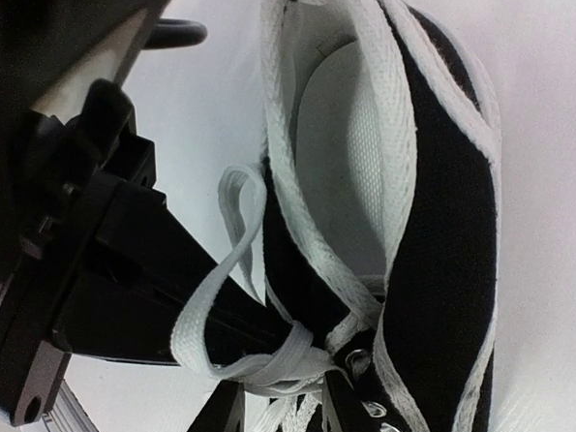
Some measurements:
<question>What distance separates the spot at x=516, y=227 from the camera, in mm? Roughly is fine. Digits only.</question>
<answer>108</answer>
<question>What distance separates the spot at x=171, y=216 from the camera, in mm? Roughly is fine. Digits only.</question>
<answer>89</answer>
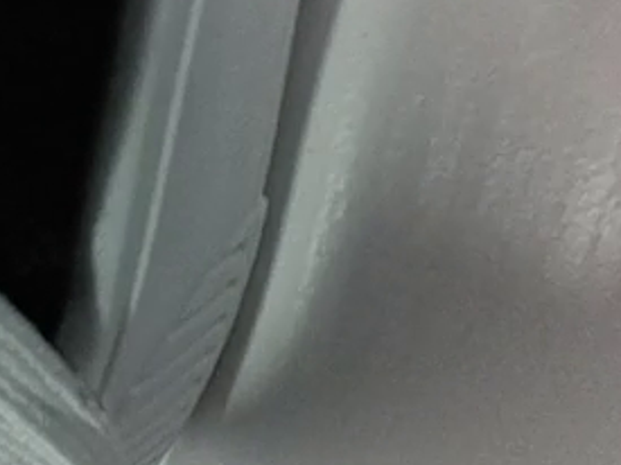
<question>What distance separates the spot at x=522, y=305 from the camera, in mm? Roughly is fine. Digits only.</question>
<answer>78</answer>
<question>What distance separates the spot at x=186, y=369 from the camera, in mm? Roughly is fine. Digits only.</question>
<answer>88</answer>
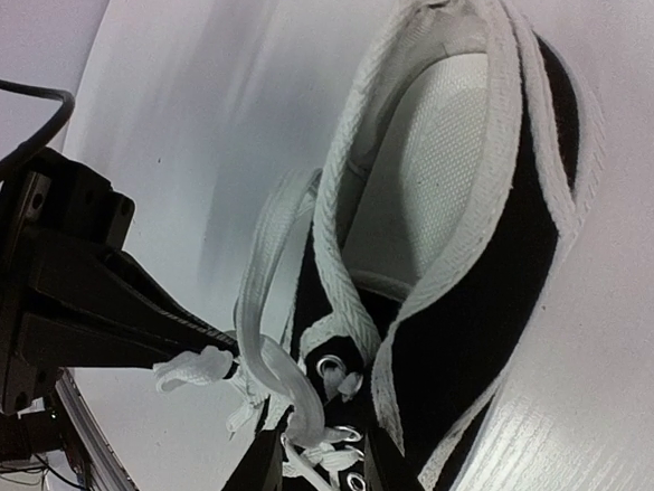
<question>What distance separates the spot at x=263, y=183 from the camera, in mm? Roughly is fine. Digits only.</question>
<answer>210</answer>
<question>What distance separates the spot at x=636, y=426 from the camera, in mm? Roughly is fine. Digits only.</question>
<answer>98</answer>
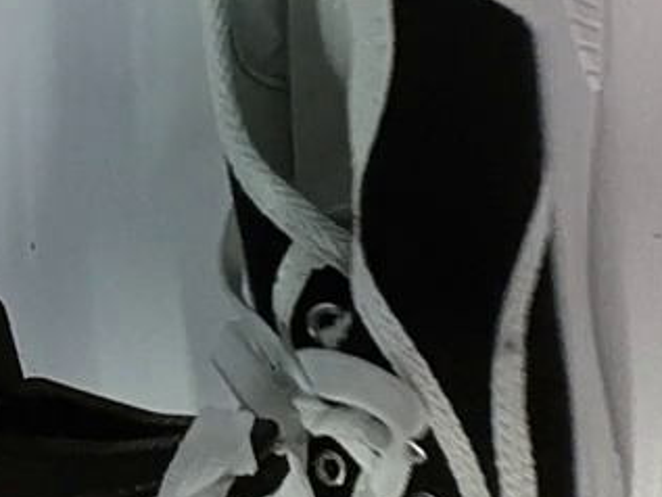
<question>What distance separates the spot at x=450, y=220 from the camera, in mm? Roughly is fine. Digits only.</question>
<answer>119</answer>
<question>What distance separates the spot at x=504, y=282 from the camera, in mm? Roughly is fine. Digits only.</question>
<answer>119</answer>
